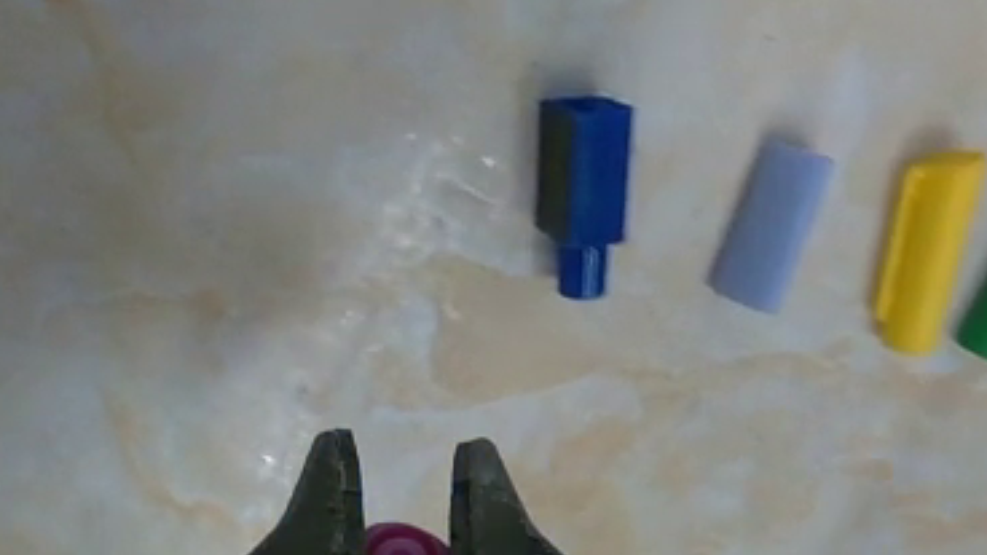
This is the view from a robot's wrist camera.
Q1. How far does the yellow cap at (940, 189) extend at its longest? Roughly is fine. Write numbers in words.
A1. Four centimetres.

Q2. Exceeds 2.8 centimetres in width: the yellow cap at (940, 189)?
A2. No.

